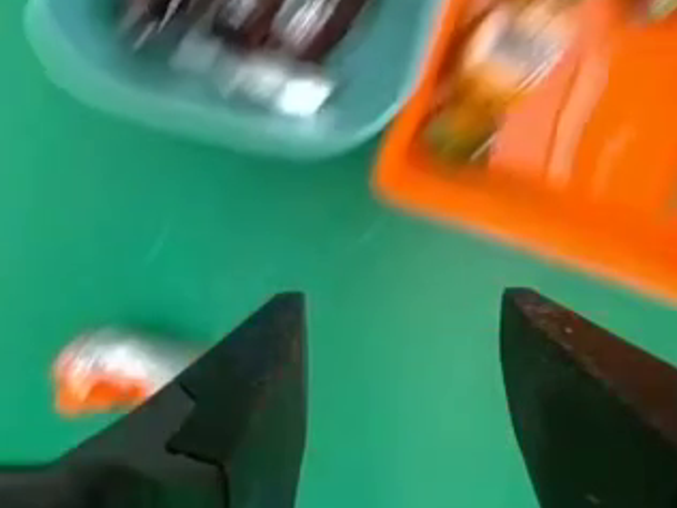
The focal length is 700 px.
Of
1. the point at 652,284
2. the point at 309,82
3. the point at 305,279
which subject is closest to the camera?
the point at 652,284

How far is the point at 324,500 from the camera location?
0.278 metres

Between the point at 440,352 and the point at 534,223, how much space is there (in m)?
0.082

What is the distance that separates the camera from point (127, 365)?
0.798 ft

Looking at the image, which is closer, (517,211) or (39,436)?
(517,211)

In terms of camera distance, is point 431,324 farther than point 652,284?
Yes

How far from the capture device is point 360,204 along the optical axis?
0.824 ft

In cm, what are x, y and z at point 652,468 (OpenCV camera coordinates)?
(2.9, 2.0, 6.5)

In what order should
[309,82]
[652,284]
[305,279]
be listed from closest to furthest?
[652,284]
[309,82]
[305,279]

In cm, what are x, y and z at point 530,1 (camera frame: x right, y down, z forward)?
(6.0, -7.9, 21.3)

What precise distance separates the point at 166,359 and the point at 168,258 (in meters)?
0.036

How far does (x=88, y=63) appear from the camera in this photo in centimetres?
18.0

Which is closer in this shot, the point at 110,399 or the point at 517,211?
the point at 517,211

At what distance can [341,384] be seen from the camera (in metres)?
0.267

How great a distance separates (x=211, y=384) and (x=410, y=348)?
0.195 meters

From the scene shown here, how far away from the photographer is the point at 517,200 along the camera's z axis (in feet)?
0.742

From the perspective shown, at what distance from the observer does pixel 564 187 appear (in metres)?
0.246

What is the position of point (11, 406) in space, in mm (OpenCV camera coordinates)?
(-126, 59, 270)

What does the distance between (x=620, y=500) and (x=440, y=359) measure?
19.3 cm

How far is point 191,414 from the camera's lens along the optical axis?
67 mm

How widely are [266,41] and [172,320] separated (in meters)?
0.108

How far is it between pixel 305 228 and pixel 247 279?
29 millimetres

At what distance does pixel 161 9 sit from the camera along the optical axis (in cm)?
21.3
